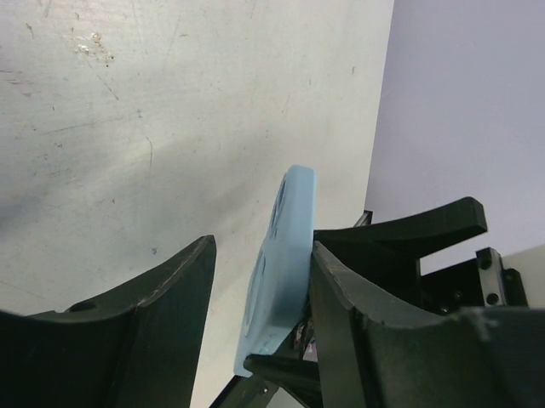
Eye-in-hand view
Report the point-to-point distance between point (266, 288) and point (293, 57). Report lengths in centimeters. No need to be exact.

26 cm

At what distance from the camera does point (157, 261) appear? Report lengths in centimeters. No need to be exact.

24 cm

Seen from the camera, which is farther off, point (207, 196) or point (266, 288)?

Point (207, 196)

Tell me how much more distant point (365, 189) is than point (96, 183). Report lengths in centimeters. No need to be exact.

55 cm

Estimate how far point (96, 183) lies from point (301, 128) in the physical scene. Report lengths in centimeters. No need to be exact.

25 cm

